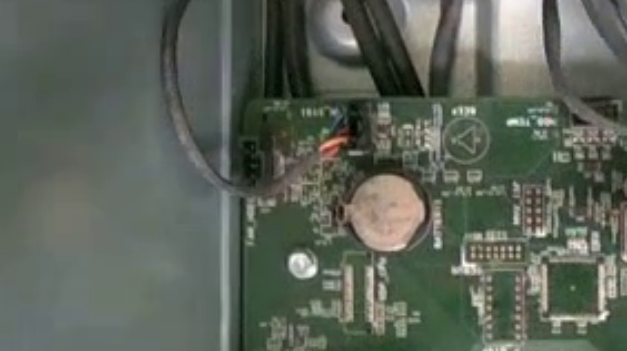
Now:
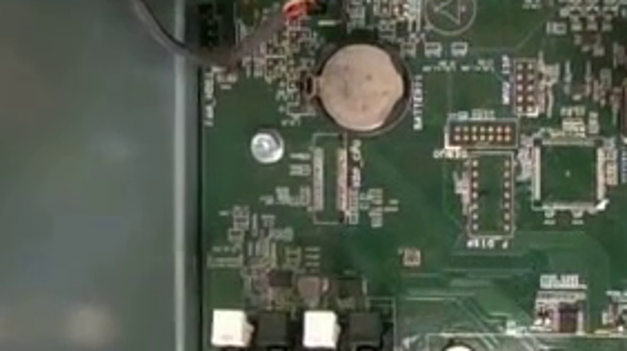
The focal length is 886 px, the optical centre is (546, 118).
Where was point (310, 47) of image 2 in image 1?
[341, 175]
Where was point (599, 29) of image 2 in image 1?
[599, 158]
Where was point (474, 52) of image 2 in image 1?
[488, 178]
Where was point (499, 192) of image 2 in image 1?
[510, 304]
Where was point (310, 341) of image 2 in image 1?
out of view
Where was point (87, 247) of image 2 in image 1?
out of view
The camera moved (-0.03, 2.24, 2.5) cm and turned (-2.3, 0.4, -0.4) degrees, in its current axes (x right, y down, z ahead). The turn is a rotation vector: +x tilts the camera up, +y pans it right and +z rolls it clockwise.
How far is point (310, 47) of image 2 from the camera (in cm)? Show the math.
In image 1: (341, 175)
Lens distortion: small
Corrected for the turn = (341, 175) rotated by (2.3, -0.4, 0.4) degrees = (335, 138)
Disparity in y = 138 - 47 = 91 px
Pixels from centre = 138 - 118 = 20 px
Depth = (focal length * move down - pixels from centre * move ahead) / disparity = (886 * 2.24 - 20 * 2.5) / 91 = (1984.64 - 50) / 91 = 1934.64 / 91 = 21.3 cm
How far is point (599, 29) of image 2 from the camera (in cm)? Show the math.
In image 1: (599, 158)
Lens distortion: small
Corrected for the turn = (599, 158) rotated by (2.3, -0.4, 0.4) degrees = (593, 123)
Disparity in y = 123 - 29 = 94 px
Pixels from centre = 123 - 118 = 5 px
Depth = (focal length * move down - pixels from centre * move ahead) / disparity = (886 * 2.24 - 5 * 2.5) / 94 = (1984.64 - 12.5) / 94 = 1972.14 / 94 = 21.0 cm
